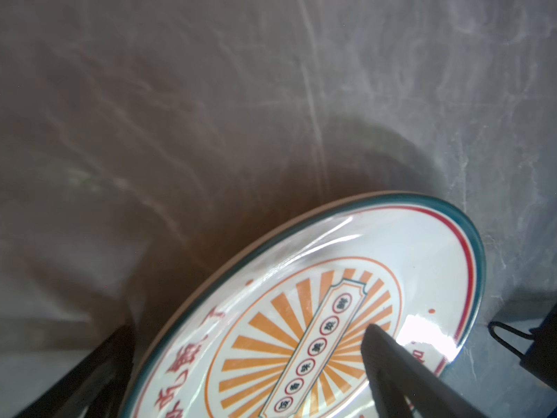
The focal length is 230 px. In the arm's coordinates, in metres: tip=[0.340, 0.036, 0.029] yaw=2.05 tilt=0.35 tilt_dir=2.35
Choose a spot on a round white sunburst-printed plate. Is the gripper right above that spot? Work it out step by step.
Round white sunburst-printed plate: pixel (254, 351)
Spot straight below the gripper: (245, 323)
Offset right in the image: about 0.004 m
Offset up in the image: about -0.020 m
Image right, in the arm's axes = (cos(yaw), sin(yaw)) = (cos(2.05), sin(2.05)) = (-0.461, 0.887)
Image up, in the arm's axes = (-sin(yaw), cos(yaw)) = (-0.887, -0.461)
Move = offset right * image right + offset up * image up = 0.004 * (-0.461, 0.887) + (-0.020) * (-0.887, -0.461) = (0.016, 0.013) m
Target = tip + move = (0.340, 0.036) + (0.016, 0.013) = (0.356, 0.049) m
Length of the move = sqrt(0.016^2 + 0.013^2) = 0.021 m
Lined up (within 0.02 m)? 0.021 >= 0.02, so no
